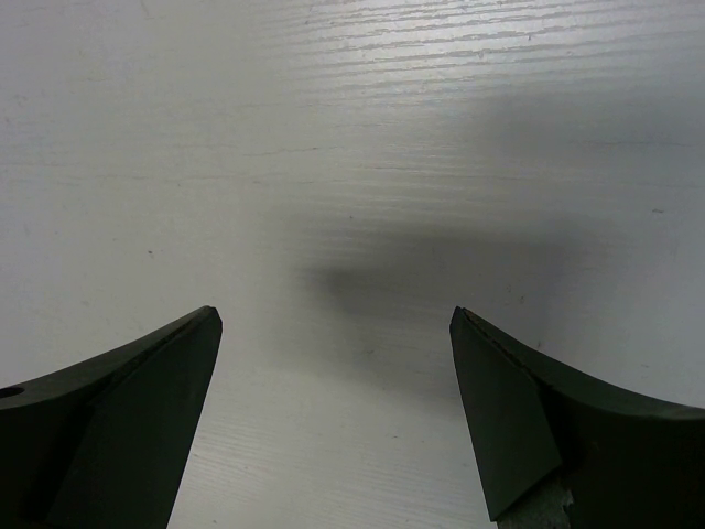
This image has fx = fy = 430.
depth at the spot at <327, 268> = 0.201 m
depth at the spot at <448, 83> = 0.156 m
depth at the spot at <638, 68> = 0.137 m
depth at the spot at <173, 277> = 0.232 m
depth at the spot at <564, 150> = 0.153 m
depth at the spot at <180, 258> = 0.226 m
